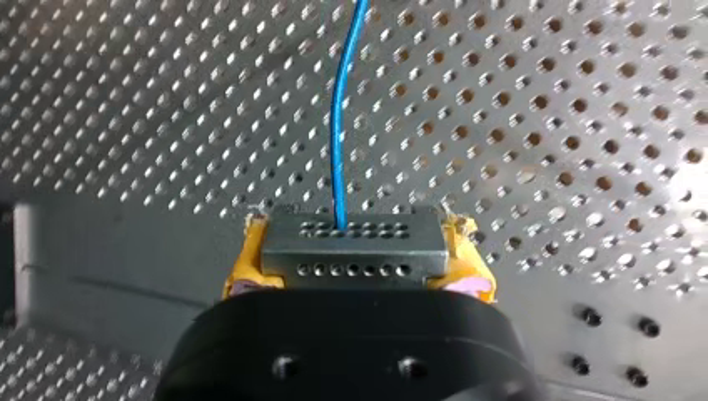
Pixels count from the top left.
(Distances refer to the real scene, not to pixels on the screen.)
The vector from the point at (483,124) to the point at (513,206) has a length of 5.3 cm.
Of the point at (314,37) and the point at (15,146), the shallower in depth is the point at (314,37).
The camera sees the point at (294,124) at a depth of 34.1 cm.
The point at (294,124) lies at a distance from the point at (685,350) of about 27.6 cm.
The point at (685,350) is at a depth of 29.3 cm.
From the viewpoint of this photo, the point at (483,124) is 30.5 cm away.
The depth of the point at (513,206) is 30.9 cm.
